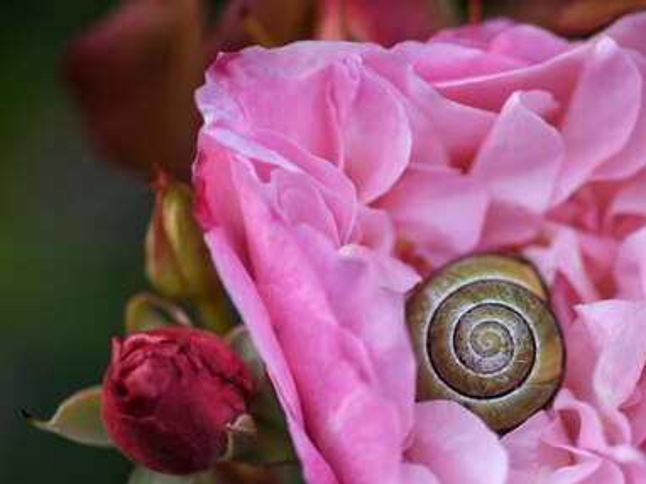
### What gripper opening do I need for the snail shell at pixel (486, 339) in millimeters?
17

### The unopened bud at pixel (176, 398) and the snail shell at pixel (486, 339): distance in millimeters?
36

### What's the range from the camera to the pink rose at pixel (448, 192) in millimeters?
251

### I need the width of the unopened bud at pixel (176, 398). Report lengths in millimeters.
17

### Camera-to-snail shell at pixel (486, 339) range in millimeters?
233

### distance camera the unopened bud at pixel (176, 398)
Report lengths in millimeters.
226

